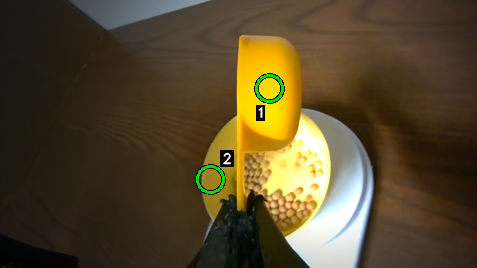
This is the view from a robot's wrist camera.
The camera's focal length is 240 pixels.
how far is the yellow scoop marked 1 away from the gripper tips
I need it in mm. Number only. 55
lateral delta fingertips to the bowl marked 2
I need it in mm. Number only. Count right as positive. -25
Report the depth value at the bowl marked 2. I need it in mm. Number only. 233
